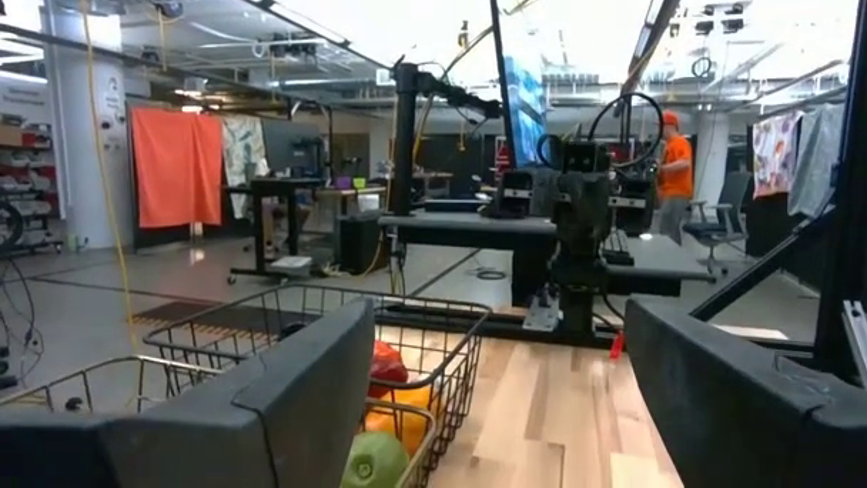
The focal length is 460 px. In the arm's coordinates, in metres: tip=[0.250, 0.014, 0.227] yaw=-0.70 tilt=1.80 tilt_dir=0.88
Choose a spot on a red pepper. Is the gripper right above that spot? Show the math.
Red pepper: pixel (388, 368)
Going straight down, the gripper lands: below the image
Error right in the image ≈ -0.076 m
Error up in the image ≈ 0.336 m
Image right, in the arm's axes = (cos(yaw), sin(yaw)) = (cos(-0.70), sin(-0.70)) = (0.765, -0.644)
Image up, in the arm's axes = (-sin(yaw), cos(yaw)) = (0.644, 0.765)
Move = error right × image right + error up × image up = -0.076 × (0.765, -0.644) + 0.336 × (0.644, 0.765) = (0.158, 0.306) m
New position = tip + move = (0.250, 0.014) + (0.158, 0.306) = (0.408, 0.320) m
Length of the move = √(0.158² + 0.306²) = 0.344 m
Lined up (within 0.02 m)? 0.344 ≥ 0.02, so no
